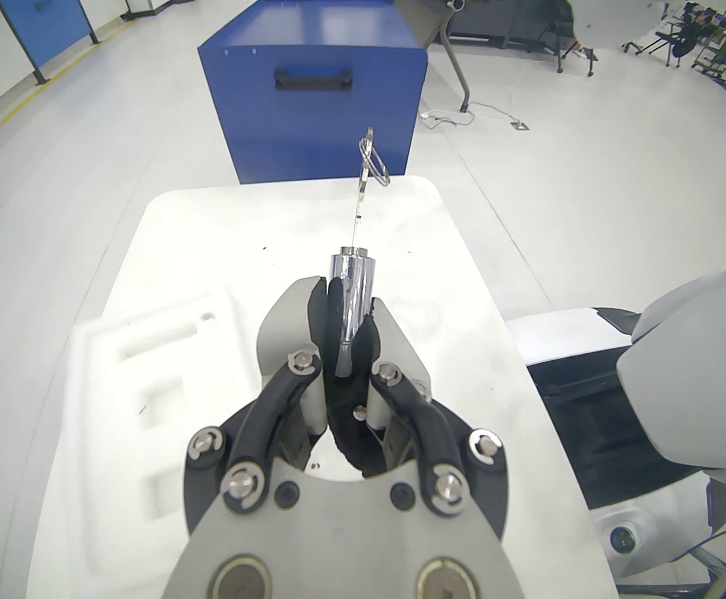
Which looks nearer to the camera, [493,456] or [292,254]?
[493,456]

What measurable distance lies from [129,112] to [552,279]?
3157 mm

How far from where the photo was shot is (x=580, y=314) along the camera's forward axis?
28.55 inches

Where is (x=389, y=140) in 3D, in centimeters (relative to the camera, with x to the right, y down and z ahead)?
(9.0, -35.2, 57.4)

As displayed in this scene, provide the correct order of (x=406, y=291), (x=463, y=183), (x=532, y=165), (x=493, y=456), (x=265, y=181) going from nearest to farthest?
(x=493, y=456)
(x=406, y=291)
(x=265, y=181)
(x=463, y=183)
(x=532, y=165)

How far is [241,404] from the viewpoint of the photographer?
0.964 feet

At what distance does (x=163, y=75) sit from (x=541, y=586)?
3853mm

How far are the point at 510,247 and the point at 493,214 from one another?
0.25 m

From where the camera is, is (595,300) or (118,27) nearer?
(595,300)

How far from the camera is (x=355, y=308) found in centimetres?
11.0

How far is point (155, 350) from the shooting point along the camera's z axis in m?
0.33

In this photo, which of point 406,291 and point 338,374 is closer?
point 338,374

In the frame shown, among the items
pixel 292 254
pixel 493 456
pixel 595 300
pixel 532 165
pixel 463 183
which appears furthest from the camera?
pixel 532 165

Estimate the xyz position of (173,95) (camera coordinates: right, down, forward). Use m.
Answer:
(-1.486, -1.786, 2.178)

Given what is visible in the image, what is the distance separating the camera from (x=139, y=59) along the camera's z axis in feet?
8.99

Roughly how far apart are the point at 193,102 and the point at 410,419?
290.3cm

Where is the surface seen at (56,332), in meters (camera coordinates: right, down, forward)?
(-1.167, 0.113, 1.008)

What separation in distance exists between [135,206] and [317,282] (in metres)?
1.80

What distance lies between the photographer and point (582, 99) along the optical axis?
2.45 meters

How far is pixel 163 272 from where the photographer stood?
0.44m

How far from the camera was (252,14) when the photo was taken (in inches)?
24.08

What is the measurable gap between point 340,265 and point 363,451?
0.08m

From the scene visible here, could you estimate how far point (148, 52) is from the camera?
9.417 ft
